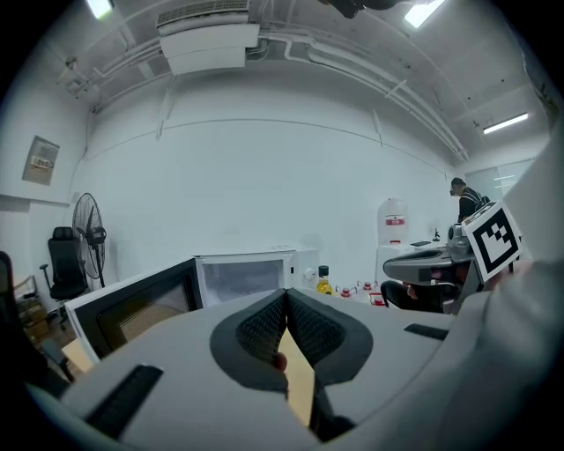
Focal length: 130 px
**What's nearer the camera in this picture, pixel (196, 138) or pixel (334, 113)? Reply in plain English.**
It's pixel (196, 138).

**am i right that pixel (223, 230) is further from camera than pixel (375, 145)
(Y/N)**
N.

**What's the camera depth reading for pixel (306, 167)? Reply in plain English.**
I'd estimate 45 inches.

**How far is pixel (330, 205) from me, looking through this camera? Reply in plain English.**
47 inches.

